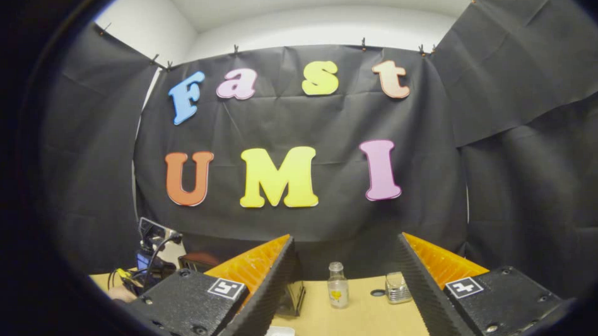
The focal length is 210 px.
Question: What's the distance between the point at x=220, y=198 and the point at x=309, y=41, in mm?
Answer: around 1194mm

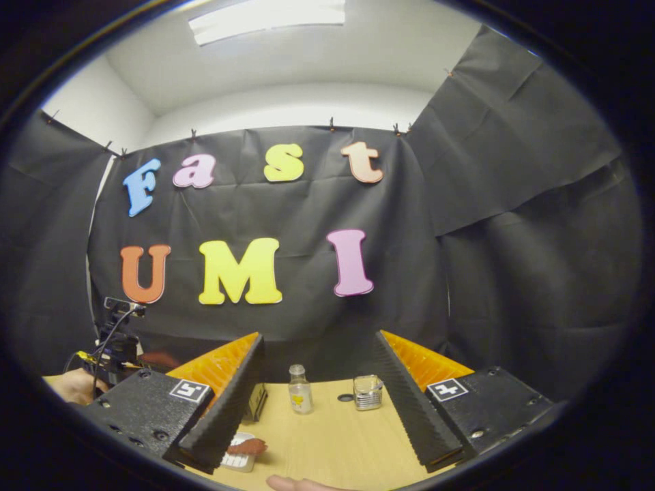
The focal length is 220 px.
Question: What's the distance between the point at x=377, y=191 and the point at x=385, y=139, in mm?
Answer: around 470mm

